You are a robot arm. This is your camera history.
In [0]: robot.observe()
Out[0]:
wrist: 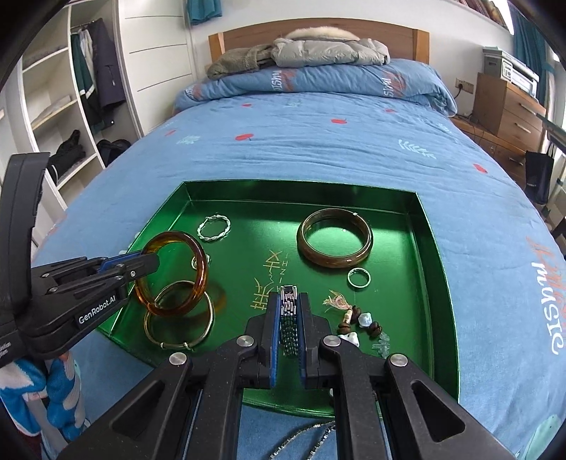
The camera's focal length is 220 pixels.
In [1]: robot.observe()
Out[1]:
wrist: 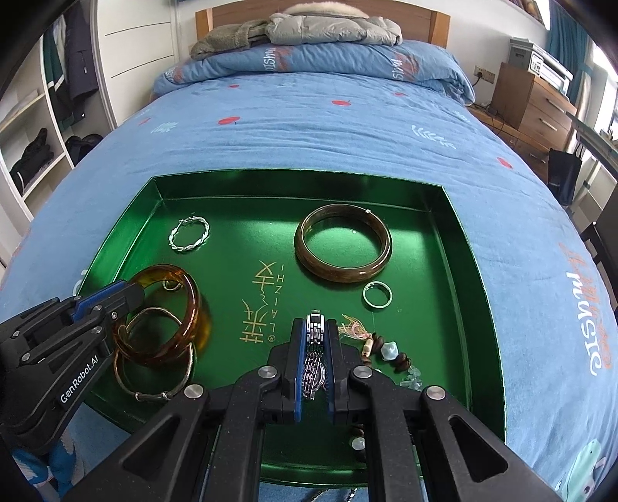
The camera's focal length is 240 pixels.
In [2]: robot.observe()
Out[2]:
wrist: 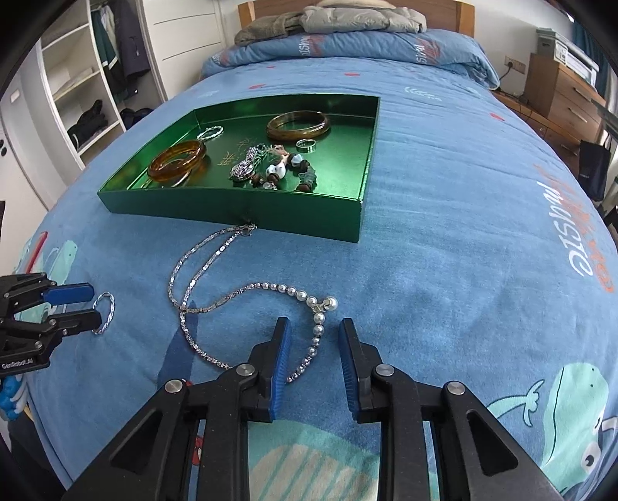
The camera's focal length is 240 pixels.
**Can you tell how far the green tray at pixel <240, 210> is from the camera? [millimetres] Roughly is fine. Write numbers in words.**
One hundred fifty-two millimetres.

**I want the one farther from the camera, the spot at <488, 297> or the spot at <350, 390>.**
The spot at <488, 297>.

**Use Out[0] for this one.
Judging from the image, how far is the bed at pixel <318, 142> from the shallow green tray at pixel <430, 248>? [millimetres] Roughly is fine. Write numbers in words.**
Three hundred twenty-one millimetres.

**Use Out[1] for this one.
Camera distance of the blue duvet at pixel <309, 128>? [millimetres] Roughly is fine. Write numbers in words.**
Three hundred forty-three millimetres.

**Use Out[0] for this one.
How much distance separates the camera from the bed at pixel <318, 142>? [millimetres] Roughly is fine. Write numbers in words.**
Four hundred six millimetres.

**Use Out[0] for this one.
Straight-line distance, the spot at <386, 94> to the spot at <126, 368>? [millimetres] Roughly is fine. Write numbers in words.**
One thousand two hundred thirty-seven millimetres.

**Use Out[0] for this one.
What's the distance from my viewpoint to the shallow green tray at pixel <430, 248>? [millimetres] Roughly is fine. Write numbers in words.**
One hundred seventy millimetres.

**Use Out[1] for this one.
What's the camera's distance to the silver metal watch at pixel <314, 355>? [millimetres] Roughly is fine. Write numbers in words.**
One hundred sixteen millimetres.

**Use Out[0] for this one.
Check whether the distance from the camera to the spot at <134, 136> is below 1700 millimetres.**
Yes.

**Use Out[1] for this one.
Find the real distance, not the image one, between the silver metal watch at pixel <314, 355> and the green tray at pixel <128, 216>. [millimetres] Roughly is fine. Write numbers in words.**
Two hundred ten millimetres.

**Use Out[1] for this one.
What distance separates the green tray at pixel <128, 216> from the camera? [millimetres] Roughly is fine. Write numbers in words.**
One hundred seventy-four millimetres.

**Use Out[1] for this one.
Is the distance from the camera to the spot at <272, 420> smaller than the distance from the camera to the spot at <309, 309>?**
Yes.

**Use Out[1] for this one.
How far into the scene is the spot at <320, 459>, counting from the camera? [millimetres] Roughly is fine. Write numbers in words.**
Ninety-nine millimetres.

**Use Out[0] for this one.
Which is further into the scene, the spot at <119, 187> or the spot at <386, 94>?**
The spot at <386, 94>.

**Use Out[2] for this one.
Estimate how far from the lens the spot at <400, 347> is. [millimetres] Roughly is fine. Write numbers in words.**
One hundred eleven millimetres.

